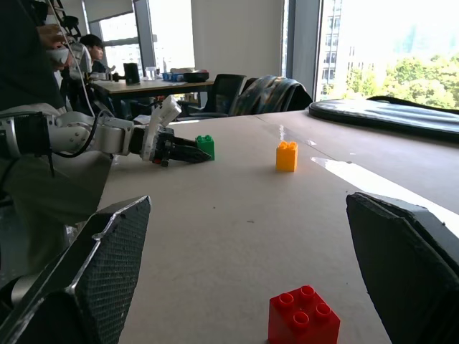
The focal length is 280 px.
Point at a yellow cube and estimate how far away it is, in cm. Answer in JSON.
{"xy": [286, 155], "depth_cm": 43.6}
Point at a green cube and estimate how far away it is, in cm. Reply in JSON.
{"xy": [206, 147], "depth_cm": 50.4}
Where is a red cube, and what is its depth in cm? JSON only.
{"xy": [305, 317], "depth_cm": 16.1}
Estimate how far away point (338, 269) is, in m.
0.24
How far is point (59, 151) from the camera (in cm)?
44.9
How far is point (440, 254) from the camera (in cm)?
6.1
